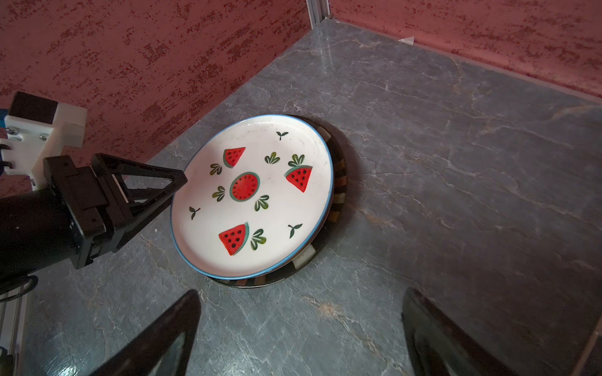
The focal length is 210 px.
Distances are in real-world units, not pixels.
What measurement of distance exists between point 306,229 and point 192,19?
40.6 cm

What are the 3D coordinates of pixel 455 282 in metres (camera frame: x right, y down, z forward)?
(0.141, 0.083, 0.189)

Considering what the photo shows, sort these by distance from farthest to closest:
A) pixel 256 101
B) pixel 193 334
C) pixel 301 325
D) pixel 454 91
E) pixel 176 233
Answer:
pixel 256 101 → pixel 454 91 → pixel 176 233 → pixel 301 325 → pixel 193 334

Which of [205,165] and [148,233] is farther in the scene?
[148,233]

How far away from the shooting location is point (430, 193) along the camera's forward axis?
231mm

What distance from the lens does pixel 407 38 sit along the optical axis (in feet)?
1.20

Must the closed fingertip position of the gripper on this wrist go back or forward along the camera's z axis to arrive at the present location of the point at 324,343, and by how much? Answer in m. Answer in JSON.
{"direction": "forward", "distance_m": 0.101}

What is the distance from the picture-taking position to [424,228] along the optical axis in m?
0.22

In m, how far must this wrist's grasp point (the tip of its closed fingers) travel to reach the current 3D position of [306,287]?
0.14

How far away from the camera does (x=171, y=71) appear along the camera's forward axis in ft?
1.31

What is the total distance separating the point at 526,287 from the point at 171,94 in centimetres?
56.1

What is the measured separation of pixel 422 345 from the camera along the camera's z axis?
77mm

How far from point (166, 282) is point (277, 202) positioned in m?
0.18

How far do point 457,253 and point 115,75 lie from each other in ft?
1.76

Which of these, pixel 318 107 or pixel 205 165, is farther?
pixel 318 107

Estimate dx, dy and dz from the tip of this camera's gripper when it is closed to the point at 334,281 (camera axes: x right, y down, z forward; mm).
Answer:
(39, 45, 123)

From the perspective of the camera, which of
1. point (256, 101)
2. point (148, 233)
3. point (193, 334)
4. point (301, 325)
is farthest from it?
point (256, 101)

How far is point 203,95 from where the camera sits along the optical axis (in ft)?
1.51

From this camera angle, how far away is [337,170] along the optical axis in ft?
0.81

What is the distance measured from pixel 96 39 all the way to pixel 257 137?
287mm

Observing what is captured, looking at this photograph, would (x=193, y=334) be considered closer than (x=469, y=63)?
Yes

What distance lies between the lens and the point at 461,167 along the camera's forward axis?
0.23 meters

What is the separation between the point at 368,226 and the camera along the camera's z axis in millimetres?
233

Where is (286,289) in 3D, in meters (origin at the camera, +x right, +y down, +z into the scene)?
(-0.012, 0.107, 0.227)

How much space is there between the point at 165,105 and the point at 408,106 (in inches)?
17.45

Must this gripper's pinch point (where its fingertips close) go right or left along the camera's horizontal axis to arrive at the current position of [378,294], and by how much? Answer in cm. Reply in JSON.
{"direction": "right", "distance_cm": 7.8}

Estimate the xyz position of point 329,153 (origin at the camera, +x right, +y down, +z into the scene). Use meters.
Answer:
(0.037, -0.032, 0.242)
